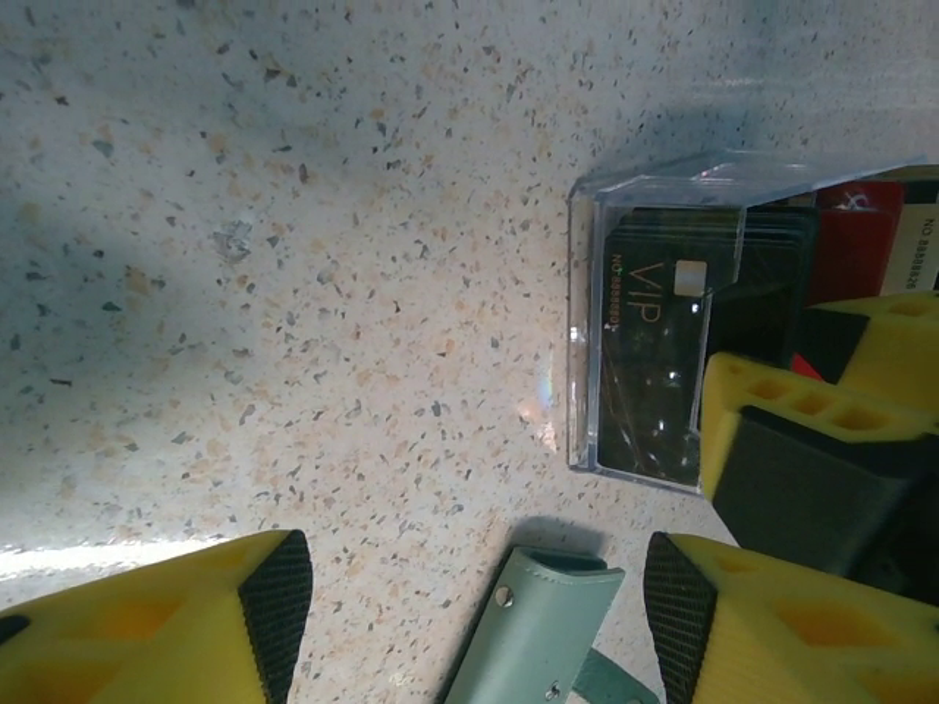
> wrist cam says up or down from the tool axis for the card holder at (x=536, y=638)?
Down
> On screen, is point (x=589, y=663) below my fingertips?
Yes
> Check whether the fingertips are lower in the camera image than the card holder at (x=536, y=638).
No
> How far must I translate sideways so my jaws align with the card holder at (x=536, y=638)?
Right by 0.02 meters
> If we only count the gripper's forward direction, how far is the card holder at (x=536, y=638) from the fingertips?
0.07 meters
